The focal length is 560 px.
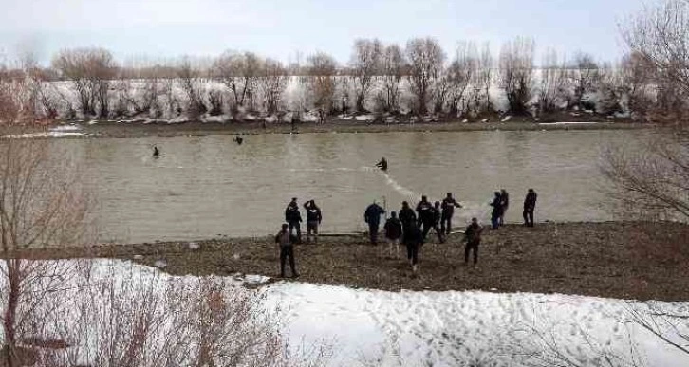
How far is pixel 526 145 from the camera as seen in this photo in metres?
42.3

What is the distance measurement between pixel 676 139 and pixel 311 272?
28.7 feet

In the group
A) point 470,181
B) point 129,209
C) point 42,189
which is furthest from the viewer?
point 470,181

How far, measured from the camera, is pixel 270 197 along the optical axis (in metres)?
25.0

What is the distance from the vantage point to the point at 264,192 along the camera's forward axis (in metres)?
26.1

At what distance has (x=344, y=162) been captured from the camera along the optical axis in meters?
34.7

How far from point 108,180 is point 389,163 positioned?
1607 cm

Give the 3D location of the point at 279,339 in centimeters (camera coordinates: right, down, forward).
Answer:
(-122, 293, 1047)

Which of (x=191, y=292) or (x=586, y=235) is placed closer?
(x=191, y=292)

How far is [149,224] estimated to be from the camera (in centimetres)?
2097

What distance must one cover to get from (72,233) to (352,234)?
10158 mm

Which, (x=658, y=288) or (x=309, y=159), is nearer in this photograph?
(x=658, y=288)

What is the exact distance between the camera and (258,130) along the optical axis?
58312 mm

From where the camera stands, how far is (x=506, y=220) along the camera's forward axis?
805 inches

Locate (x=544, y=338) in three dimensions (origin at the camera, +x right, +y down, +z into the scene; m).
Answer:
(4.06, 3.14, 11.30)

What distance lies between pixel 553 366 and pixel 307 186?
1804 centimetres

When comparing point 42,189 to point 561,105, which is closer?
point 42,189

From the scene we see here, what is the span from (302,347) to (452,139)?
3817 cm

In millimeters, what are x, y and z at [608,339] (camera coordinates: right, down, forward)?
(5302, 3141, 11148)

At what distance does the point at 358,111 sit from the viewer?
70375 mm

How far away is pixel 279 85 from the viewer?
74375 millimetres

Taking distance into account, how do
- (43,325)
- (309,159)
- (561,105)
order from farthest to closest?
(561,105) > (309,159) > (43,325)

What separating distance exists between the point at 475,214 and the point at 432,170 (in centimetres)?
1030
